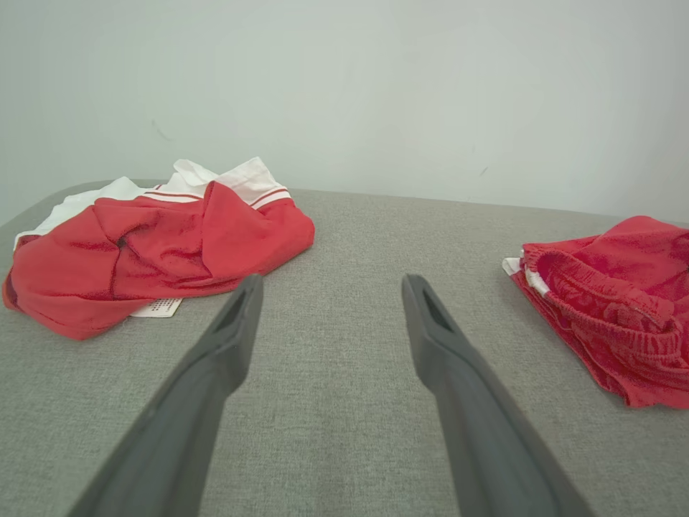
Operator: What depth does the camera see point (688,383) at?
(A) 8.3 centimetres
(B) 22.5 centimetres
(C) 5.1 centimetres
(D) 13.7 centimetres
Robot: (B) 22.5 centimetres
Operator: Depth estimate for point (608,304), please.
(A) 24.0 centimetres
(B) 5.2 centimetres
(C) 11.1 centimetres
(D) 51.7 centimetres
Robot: (A) 24.0 centimetres
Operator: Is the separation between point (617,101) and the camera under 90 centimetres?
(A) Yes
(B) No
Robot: (A) Yes
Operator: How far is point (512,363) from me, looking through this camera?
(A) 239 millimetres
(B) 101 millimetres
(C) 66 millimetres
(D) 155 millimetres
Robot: (A) 239 millimetres
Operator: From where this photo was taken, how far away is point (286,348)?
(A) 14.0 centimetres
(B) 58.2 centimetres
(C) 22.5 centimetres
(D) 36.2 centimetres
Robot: (C) 22.5 centimetres
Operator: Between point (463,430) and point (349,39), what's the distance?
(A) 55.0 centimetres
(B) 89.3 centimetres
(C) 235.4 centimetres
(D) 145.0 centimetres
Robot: (A) 55.0 centimetres
